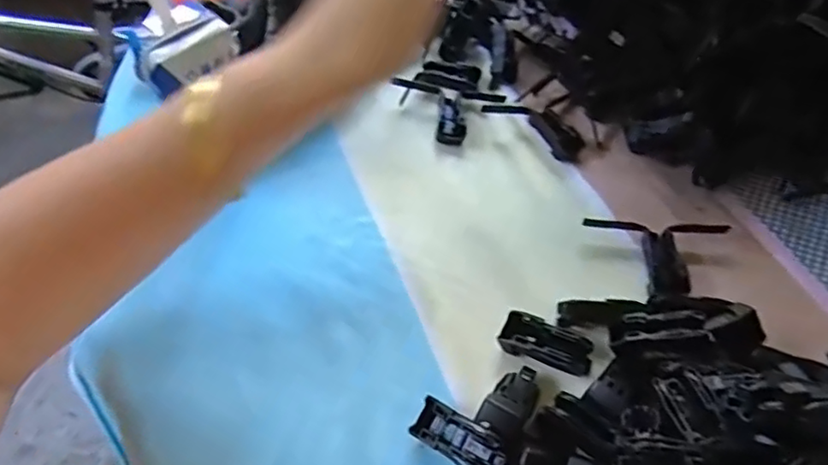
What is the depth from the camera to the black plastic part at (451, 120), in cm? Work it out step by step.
Edge pixels: (454, 98), (450, 146)
Physical size across the line of sight ≈ 3.4 cm
Size in pixels = √((454 − 450)² + (146 − 98)²) = 48 px
Focal length ≈ 610 px
Depth = focal length × physical size / size in pixels = 610 × 3.4 / 48 = 43.2 cm
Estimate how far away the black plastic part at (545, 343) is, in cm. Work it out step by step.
Edge pixels: (499, 333), (591, 363)
Physical size across the line of sight ≈ 5.0 cm
Size in pixels = √((591 − 499)² + (363 − 333)²) = 97 px
Depth = focal length × physical size / size in pixels = 610 × 5.0 / 97 = 31.4 cm
